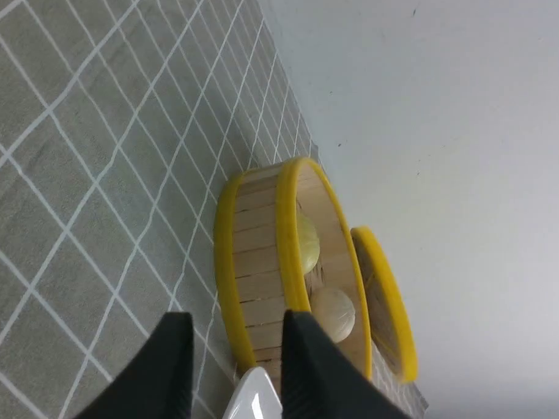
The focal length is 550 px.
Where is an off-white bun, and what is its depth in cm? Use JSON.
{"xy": [333, 309], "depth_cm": 53.2}
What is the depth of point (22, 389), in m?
0.219
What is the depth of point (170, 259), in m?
0.359
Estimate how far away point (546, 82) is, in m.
0.757
